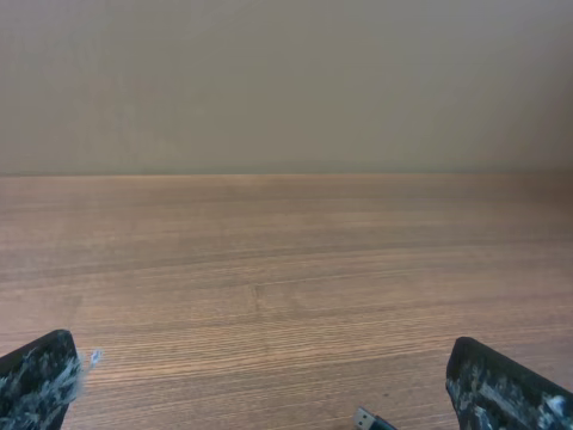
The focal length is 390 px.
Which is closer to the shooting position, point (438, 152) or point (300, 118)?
point (300, 118)

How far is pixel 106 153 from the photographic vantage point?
575 millimetres

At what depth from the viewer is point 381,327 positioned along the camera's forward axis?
35.6 centimetres

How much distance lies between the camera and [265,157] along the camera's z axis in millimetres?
644

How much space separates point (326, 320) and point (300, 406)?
9.4 centimetres

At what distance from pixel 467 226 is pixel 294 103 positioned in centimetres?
31.2

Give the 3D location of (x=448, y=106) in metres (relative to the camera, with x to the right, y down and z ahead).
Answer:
(0.277, -0.186, 0.677)

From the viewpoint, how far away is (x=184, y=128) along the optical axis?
0.588 m

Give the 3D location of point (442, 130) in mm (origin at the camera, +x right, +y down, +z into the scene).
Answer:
(275, -149, 697)

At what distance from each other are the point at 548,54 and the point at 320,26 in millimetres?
409

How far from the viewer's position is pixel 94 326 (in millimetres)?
320

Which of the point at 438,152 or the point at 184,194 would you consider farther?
the point at 438,152

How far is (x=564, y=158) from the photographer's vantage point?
0.792 meters

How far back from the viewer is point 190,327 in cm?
33.2

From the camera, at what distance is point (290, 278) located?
0.406 metres

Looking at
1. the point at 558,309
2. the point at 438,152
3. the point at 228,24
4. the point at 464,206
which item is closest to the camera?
the point at 558,309

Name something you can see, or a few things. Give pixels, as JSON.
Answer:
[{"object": "plug", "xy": [365, 419]}]

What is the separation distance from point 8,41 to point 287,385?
53.5 centimetres
